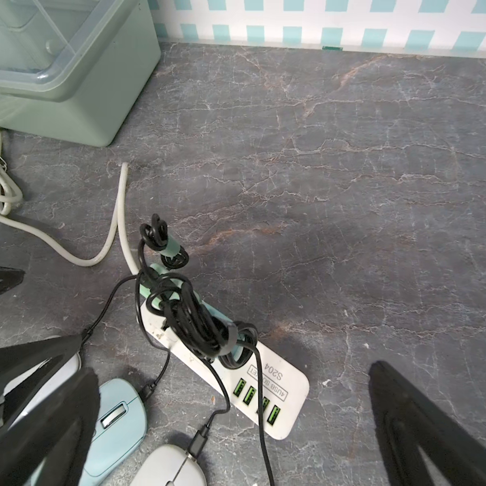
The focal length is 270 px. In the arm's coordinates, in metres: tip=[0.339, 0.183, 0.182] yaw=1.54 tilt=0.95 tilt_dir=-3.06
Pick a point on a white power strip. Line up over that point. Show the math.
White power strip: at (287, 385)
Where the gripper would land: (257, 388)
Gap right in the picture ≈ 0.022 m
Gap up in the picture ≈ 0.002 m
Picture right, in the arm's axes = (cos(yaw), sin(yaw)) = (cos(1.54), sin(1.54)) = (0.031, 1.000)
Picture up, in the arm's axes = (-sin(yaw), cos(yaw)) = (-1.000, 0.031)
Move = gap right * picture right + gap up * picture up = 0.022 * (0.031, 1.000) + 0.002 * (-1.000, 0.031) = (-0.001, 0.022) m
New position = tip + move = (0.339, 0.183) + (-0.001, 0.022) = (0.338, 0.205) m
Distance to move = sqrt((-0.001)^2 + 0.022^2) = 0.022 m
Already lined up (within 0.02 m)? 0.022 >= 0.02, so no
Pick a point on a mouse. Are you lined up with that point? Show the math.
Mouse: at (171, 468)
Where the gripper would land: (257, 388)
Gap right in the picture ≈ -0.072 m
Gap up in the picture ≈ -0.053 m
Picture right, in the arm's axes = (cos(yaw), sin(yaw)) = (cos(1.54), sin(1.54)) = (0.031, 1.000)
Picture up, in the arm's axes = (-sin(yaw), cos(yaw)) = (-1.000, 0.031)
Move = gap right * picture right + gap up * picture up = -0.072 * (0.031, 1.000) + (-0.053) * (-1.000, 0.031) = (0.051, -0.074) m
New position = tip + move = (0.339, 0.183) + (0.051, -0.074) = (0.390, 0.109) m
Distance to move = sqrt(0.051^2 + (-0.074)^2) = 0.090 m
Lined up (within 0.02 m)? 0.090 >= 0.02, so no
